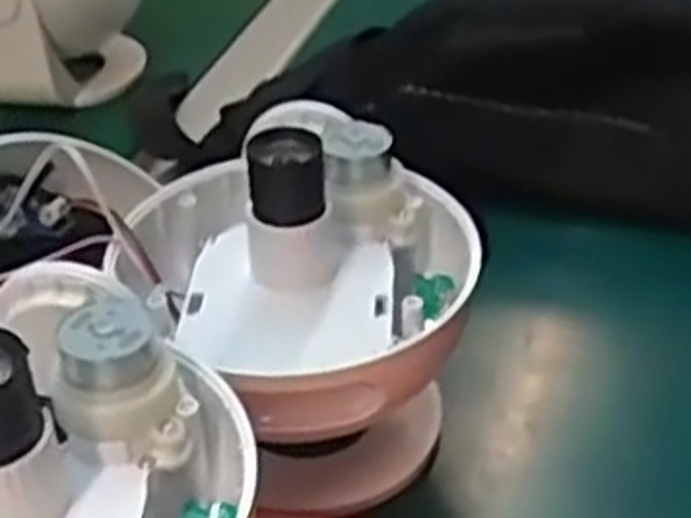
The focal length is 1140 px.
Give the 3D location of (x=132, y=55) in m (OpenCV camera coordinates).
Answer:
(-0.126, -0.121, 0.666)

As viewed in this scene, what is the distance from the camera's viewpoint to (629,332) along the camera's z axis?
1.642 feet

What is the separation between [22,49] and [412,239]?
11.82 inches

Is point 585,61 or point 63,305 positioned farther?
point 585,61

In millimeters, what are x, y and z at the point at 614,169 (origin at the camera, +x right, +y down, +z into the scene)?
(117, -39, 497)

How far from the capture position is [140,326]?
284 mm

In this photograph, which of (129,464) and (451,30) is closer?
(129,464)

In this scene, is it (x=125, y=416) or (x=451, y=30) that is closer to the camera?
(x=125, y=416)

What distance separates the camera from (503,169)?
1.650 ft

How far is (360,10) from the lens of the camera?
78.4 centimetres

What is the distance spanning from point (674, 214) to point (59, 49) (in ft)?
1.08

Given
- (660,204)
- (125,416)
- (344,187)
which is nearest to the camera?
(125,416)

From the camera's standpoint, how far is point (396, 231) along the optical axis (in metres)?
0.38

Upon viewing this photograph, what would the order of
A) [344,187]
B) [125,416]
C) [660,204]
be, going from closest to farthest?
[125,416] < [344,187] < [660,204]

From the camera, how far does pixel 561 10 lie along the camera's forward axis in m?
0.50

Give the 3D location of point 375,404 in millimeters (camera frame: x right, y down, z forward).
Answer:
(9, 42, 333)

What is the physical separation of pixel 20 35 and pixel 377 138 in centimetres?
29.0

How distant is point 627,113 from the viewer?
0.50m

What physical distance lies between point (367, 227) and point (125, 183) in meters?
0.10

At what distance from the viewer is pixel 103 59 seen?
68.0 centimetres

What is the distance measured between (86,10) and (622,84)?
0.28 meters

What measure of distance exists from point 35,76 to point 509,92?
0.845 ft

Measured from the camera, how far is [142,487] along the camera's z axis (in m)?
0.28
